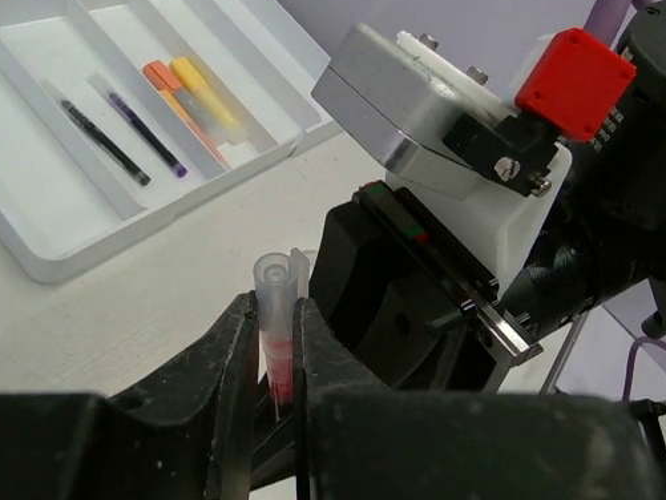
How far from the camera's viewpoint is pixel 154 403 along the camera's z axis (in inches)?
2.86

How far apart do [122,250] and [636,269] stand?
38.3cm

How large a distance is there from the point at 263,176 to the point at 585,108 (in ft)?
1.567

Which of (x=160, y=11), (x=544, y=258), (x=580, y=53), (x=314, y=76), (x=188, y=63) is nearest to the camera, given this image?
(x=580, y=53)

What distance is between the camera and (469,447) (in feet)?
0.108

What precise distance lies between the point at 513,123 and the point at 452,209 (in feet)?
0.148

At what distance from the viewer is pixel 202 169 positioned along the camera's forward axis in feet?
1.717

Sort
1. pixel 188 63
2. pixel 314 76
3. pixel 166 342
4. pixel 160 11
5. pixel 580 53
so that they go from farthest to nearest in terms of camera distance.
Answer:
pixel 314 76, pixel 160 11, pixel 188 63, pixel 166 342, pixel 580 53

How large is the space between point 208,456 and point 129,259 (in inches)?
16.20

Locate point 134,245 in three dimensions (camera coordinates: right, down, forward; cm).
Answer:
(-17.7, -0.4, 45.4)

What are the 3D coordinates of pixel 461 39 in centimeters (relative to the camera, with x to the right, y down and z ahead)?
(16.5, -27.1, 68.2)

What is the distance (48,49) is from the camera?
0.508 m

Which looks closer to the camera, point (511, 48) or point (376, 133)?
point (376, 133)

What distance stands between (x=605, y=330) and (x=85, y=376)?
0.663 metres

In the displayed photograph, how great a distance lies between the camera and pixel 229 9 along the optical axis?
2.264 feet

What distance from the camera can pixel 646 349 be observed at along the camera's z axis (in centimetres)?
75.6

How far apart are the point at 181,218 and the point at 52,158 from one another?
4.96 inches

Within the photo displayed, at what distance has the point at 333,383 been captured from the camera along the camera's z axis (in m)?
0.085

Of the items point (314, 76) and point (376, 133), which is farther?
point (314, 76)

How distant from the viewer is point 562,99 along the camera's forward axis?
0.114m

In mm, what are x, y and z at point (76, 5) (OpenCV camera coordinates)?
(-267, -255, 523)

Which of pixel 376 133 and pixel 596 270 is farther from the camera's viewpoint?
pixel 596 270

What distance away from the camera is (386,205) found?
0.582 ft
